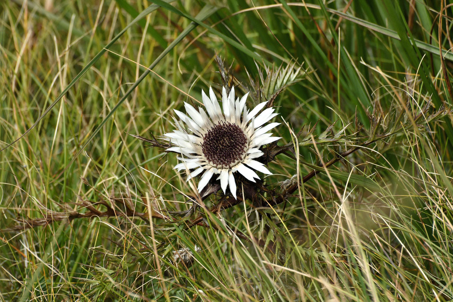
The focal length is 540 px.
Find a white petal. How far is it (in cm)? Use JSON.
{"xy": [232, 106], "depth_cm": 39.4}
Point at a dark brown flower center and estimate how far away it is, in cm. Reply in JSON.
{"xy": [224, 145], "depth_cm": 38.8}
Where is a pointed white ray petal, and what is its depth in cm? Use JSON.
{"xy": [183, 136], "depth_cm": 39.3}
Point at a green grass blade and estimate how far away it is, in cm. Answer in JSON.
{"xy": [146, 72], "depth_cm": 42.1}
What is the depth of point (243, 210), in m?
0.466
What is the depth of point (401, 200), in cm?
46.1
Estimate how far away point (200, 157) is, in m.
0.393
